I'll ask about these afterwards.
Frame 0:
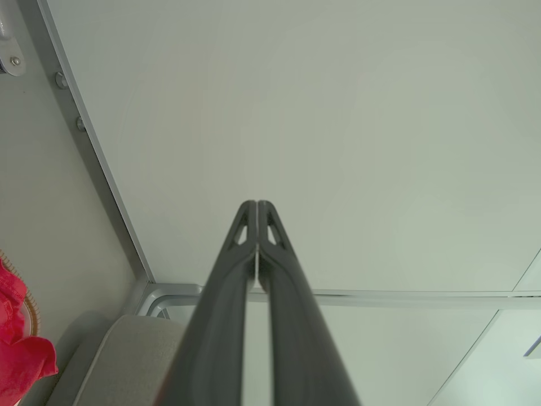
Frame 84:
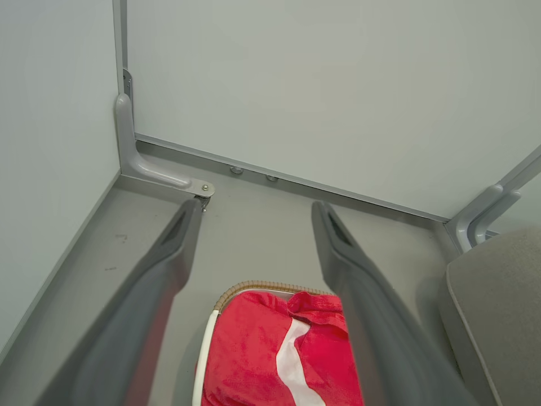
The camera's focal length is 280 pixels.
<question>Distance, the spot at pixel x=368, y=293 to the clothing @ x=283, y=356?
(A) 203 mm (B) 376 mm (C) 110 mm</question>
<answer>B</answer>
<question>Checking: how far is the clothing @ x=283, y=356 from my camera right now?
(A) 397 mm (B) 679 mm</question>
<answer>A</answer>
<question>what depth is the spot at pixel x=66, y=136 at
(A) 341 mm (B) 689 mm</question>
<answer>A</answer>
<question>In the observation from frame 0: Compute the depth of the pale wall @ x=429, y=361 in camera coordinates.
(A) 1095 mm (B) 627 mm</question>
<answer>A</answer>
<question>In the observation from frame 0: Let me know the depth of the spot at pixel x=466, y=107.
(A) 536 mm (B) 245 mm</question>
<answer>A</answer>
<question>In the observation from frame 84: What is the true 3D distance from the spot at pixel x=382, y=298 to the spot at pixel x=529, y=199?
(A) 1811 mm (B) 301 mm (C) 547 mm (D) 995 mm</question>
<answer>D</answer>
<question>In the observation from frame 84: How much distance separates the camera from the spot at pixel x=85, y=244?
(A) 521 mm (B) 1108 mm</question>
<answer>A</answer>
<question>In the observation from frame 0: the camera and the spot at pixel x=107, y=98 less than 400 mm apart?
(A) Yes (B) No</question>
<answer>B</answer>
